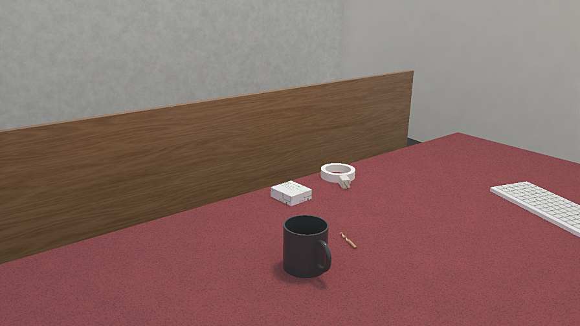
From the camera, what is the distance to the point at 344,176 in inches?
55.76

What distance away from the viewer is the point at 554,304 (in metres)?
0.909

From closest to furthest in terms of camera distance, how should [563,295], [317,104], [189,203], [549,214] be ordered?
[563,295]
[549,214]
[189,203]
[317,104]

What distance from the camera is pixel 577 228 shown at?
116.2cm

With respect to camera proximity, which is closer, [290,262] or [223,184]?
[290,262]

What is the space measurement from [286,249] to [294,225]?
0.213ft

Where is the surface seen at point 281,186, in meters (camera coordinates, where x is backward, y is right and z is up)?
(-1.339, -0.021, -0.062)

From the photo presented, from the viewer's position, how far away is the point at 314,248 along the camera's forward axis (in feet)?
3.144

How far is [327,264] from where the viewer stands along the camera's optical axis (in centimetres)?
93.9

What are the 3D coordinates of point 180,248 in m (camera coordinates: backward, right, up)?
(-1.080, -0.233, -0.182)

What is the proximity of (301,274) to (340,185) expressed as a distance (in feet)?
1.563

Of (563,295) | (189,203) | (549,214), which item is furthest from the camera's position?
(189,203)

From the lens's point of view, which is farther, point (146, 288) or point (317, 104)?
point (317, 104)

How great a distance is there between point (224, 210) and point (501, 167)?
35.03 inches

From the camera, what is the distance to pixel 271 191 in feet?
4.385

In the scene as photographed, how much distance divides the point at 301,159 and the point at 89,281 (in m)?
0.972

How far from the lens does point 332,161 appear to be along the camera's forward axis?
1907mm

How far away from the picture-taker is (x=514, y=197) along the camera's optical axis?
132.7 cm

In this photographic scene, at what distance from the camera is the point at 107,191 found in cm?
136.8

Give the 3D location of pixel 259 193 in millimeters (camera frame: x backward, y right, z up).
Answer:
(-1362, -83, -83)

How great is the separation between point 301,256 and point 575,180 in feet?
3.209

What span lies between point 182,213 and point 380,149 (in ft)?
3.493
